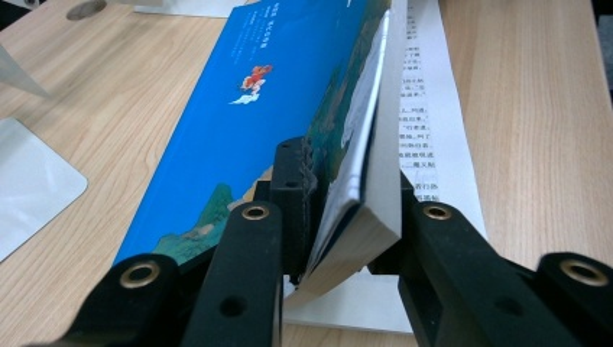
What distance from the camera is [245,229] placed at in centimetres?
7.0

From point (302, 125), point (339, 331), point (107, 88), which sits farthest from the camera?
point (107, 88)

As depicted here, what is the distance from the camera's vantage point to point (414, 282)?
7.7 cm

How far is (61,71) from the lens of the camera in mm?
302

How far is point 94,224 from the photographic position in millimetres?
194

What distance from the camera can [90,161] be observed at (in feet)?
0.741

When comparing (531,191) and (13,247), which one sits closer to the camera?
(531,191)

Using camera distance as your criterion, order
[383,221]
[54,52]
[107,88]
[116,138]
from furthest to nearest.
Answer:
1. [54,52]
2. [107,88]
3. [116,138]
4. [383,221]

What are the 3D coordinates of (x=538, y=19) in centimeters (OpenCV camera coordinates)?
(18.8, -12.5, 25.2)

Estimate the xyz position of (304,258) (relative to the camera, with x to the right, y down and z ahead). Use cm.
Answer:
(-0.1, 2.3, 8.4)

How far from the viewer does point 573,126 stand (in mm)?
189

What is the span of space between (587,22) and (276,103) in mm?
255

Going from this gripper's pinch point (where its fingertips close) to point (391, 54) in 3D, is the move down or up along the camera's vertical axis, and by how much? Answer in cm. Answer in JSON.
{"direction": "up", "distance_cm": 3.4}

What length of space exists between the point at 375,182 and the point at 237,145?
0.383ft

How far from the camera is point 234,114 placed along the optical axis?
18.2 centimetres

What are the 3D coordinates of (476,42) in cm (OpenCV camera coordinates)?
(13.4, -10.3, 24.5)

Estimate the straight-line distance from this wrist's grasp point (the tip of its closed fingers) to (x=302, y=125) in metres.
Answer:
0.065

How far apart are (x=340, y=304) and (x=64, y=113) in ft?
0.897

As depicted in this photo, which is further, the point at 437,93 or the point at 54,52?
the point at 54,52

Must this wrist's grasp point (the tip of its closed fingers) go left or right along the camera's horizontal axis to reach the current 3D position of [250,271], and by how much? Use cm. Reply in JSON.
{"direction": "left", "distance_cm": 2.0}

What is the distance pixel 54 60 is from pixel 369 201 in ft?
1.279

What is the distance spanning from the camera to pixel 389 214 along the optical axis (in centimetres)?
6.9

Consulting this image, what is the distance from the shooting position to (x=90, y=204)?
203 mm

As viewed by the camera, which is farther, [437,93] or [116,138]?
[116,138]

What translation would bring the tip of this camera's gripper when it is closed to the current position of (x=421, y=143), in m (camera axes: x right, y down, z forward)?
(0.060, -0.020, 0.078)

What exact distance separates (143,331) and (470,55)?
26.7 centimetres

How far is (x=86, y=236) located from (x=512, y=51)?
320 mm
